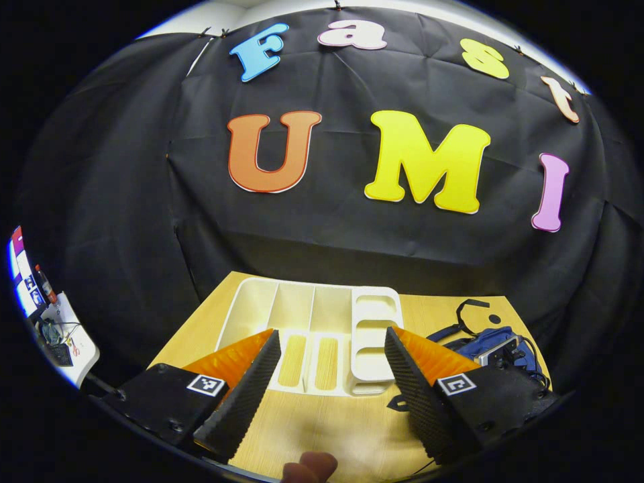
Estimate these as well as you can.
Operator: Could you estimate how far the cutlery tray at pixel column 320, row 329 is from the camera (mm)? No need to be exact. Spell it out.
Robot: Four hundred seventy-nine millimetres.
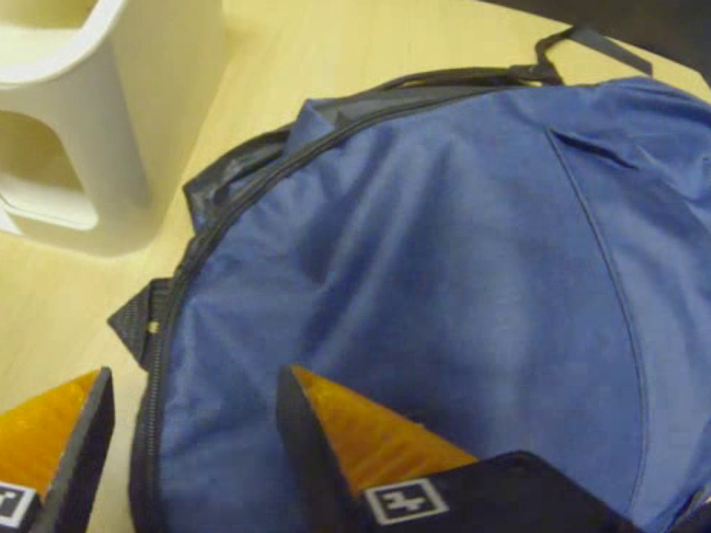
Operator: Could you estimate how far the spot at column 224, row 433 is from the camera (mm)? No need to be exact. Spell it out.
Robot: One hundred eighty-eight millimetres.
